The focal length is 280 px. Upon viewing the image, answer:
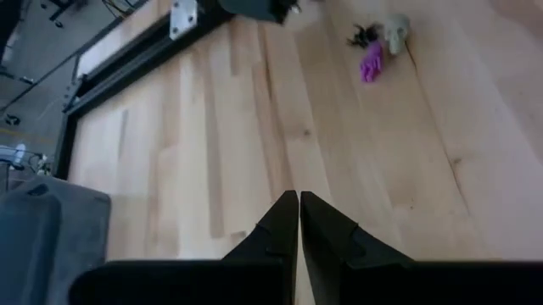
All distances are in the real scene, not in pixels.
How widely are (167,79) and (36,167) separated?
9.970ft

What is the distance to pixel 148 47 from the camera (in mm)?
436

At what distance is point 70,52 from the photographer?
305.2cm

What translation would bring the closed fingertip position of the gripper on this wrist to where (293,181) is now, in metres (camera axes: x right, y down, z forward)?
(0.007, 0.005, 0.137)

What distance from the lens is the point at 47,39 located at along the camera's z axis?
3.60m

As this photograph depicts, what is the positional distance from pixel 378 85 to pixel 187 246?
0.24m

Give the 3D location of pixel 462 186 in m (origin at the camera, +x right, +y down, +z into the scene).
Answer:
(0.125, 0.021, 0.181)

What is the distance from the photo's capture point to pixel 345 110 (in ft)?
0.79

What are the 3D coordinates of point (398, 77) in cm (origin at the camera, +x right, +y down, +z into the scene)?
(10.3, -6.4, 22.6)

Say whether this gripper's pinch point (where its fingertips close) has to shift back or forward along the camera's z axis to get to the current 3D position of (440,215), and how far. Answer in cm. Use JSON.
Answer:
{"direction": "forward", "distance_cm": 7.3}

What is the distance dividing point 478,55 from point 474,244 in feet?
0.44

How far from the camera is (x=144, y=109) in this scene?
40.7 centimetres

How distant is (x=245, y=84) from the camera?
315 mm

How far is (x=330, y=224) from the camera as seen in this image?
76 mm

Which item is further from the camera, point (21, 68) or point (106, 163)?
point (21, 68)

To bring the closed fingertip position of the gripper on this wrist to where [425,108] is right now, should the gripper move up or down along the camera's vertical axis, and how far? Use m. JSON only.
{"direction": "up", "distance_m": 0.055}

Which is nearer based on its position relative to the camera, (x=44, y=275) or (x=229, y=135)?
(x=229, y=135)

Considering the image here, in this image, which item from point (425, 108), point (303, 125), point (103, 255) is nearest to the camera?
point (425, 108)

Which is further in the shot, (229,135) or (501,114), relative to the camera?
(229,135)

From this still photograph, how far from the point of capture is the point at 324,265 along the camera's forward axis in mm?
72

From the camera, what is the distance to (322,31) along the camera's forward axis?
11.04 inches

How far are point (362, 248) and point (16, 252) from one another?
0.52 meters

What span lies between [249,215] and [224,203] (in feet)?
0.11

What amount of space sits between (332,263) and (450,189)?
0.16 metres

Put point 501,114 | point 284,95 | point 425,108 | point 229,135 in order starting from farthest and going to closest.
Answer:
point 229,135 > point 284,95 > point 425,108 > point 501,114

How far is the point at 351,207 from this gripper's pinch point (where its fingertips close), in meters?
0.12

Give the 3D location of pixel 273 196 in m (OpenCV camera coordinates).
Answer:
(0.000, 0.038, 0.253)
